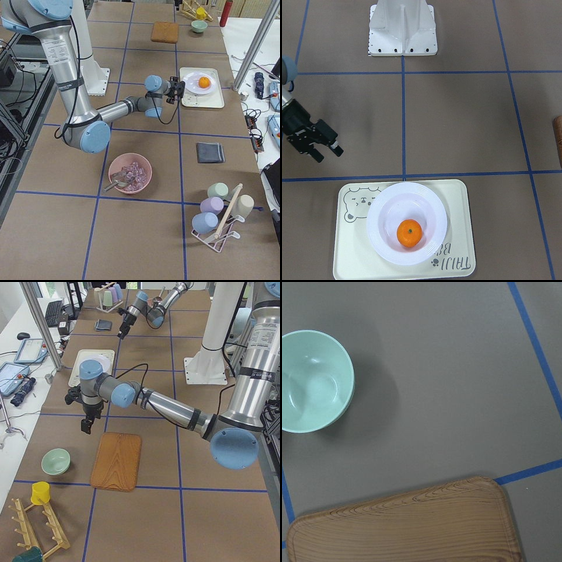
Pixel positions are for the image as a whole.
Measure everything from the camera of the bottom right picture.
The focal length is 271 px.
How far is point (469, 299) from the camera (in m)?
0.398
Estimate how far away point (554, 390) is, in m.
0.369
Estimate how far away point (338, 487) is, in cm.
38.2
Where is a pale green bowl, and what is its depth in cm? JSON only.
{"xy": [303, 382], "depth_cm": 39.3}
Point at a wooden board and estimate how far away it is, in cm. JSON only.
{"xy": [401, 527], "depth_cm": 35.3}
